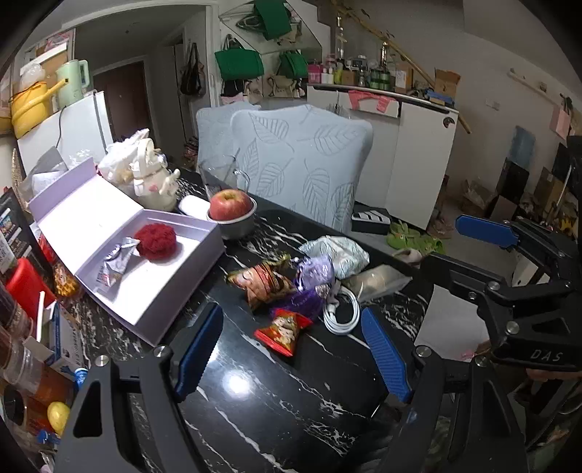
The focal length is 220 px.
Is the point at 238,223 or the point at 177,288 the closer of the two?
the point at 177,288

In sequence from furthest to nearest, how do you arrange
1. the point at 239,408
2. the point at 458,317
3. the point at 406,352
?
the point at 458,317 > the point at 239,408 > the point at 406,352

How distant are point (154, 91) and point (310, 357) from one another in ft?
13.327

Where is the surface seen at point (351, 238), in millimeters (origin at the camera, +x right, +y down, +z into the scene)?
(119, -14, 424)

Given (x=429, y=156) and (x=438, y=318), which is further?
(x=429, y=156)

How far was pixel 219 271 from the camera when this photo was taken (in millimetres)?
358

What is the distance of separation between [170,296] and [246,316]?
112 mm

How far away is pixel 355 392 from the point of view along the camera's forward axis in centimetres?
21.0

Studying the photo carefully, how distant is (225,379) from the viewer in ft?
0.737

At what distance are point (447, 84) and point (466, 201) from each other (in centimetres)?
129.8

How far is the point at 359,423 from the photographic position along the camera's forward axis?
0.590 feet

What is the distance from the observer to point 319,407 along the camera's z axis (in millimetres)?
199

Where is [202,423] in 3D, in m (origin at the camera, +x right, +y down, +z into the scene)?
(-0.099, 0.200, 0.178)

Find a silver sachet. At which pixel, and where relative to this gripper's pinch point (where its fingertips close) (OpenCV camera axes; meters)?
(116, 260), offset (-0.320, -0.008, 0.190)

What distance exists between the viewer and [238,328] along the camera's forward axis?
280 mm

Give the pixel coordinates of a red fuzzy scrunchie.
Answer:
(156,239)

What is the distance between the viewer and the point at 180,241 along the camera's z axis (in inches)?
16.21

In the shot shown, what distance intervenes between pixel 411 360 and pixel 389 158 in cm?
162.9

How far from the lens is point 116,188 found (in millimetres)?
411
